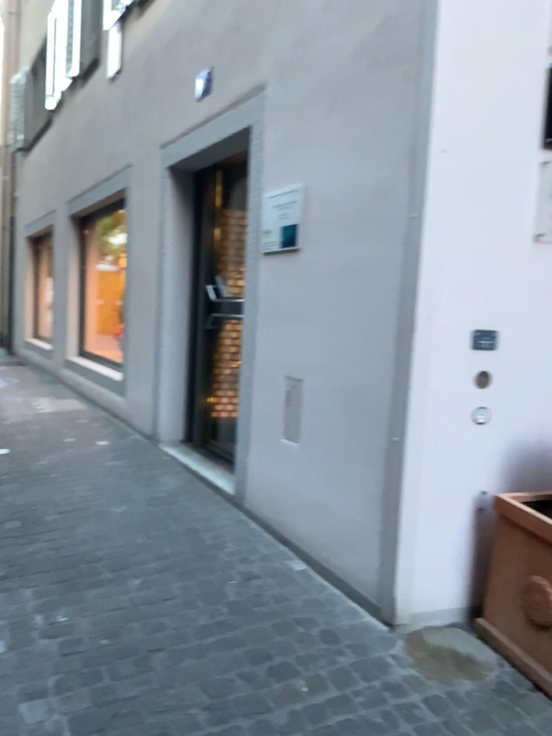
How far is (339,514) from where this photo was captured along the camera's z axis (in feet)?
8.75

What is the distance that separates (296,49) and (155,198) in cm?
207

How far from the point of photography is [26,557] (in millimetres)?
2758

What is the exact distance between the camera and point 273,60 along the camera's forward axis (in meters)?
3.24

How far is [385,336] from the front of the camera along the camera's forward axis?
2420mm

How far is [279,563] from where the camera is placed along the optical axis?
2.82 meters

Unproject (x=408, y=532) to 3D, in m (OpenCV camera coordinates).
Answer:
(0.50, 0.64, 2.31)

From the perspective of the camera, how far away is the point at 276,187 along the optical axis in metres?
3.18

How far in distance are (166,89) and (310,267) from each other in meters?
2.57

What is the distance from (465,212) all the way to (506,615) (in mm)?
1469

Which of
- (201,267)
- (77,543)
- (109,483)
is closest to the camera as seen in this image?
(77,543)

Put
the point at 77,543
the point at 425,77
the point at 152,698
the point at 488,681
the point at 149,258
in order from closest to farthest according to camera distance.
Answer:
the point at 152,698, the point at 488,681, the point at 425,77, the point at 77,543, the point at 149,258

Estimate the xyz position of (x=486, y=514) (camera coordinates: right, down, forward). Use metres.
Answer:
(0.82, 0.60, 2.41)

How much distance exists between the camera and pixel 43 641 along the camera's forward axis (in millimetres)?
2166

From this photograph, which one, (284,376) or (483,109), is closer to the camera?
(483,109)

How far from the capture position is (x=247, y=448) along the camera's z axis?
340cm

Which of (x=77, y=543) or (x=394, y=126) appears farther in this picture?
(x=77, y=543)

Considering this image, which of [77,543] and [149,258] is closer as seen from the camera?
[77,543]

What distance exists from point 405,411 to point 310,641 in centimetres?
90

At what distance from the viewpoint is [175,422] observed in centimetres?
475

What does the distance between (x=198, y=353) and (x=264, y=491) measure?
67.4 inches

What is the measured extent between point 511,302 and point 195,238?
2.77m

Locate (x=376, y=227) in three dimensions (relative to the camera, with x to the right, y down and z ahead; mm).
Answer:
(407, -531, 2469)
